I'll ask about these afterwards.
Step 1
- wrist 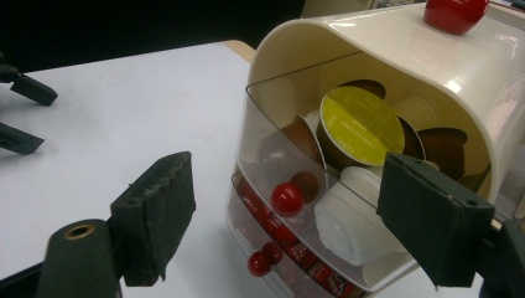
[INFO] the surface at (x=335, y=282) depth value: 0.164 m.
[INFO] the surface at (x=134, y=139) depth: 0.327 m.
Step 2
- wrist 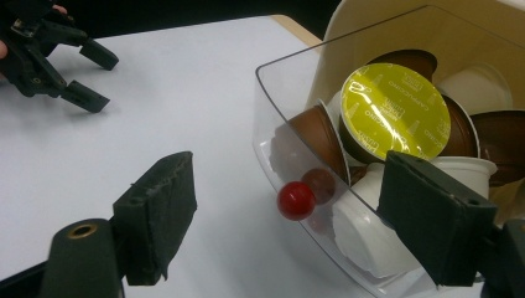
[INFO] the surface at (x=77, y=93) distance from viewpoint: 0.281 m.
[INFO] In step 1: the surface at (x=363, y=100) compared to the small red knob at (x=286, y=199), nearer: The small red knob at (x=286, y=199).
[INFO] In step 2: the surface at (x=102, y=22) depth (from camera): 0.520 m.
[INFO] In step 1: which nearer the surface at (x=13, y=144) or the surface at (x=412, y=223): The surface at (x=412, y=223).
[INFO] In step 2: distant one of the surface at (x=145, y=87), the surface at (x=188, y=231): The surface at (x=145, y=87).
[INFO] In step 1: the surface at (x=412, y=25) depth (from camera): 0.131 m.
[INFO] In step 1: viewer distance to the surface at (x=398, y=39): 0.112 m.
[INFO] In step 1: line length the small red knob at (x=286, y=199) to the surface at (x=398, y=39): 0.086 m.
